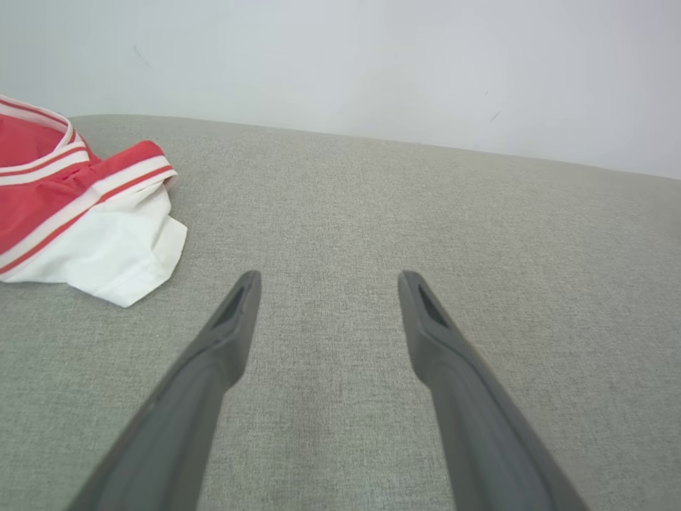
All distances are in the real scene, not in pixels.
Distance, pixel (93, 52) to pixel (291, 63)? 28.9 centimeters
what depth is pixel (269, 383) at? 18.1 centimeters
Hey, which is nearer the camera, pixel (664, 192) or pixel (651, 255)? pixel (651, 255)
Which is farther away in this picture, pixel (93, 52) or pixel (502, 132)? pixel (502, 132)
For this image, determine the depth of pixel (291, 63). 50.8 centimeters
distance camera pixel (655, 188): 46.9 centimeters
